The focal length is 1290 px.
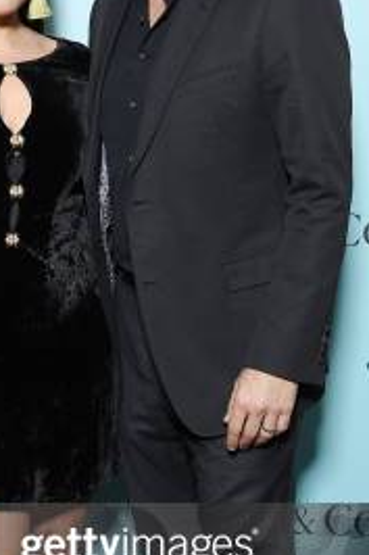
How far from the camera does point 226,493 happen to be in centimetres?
194

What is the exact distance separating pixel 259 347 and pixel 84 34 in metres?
0.91

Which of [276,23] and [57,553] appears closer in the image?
[276,23]

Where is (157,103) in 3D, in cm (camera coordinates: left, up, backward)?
(4, 25, -189)

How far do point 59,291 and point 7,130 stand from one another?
0.26 meters

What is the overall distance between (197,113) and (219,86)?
0.05 metres

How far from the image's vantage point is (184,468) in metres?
2.13

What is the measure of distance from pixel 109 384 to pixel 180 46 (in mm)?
583

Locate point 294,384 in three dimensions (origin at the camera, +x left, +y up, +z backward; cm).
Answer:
(-16, -15, -187)

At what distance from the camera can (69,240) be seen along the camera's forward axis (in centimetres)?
207

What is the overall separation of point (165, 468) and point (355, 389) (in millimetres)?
612

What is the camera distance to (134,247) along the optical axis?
6.30 ft

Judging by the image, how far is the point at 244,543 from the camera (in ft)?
6.32

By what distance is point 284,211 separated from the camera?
1.92 meters

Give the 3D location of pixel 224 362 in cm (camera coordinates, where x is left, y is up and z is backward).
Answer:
(-6, -13, -192)

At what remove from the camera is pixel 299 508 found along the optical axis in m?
2.64

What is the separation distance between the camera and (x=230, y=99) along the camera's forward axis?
6.10 feet

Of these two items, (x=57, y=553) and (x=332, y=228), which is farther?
(x=57, y=553)

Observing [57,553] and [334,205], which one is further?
[57,553]

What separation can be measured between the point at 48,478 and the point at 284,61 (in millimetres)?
762

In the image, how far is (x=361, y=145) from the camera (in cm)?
251
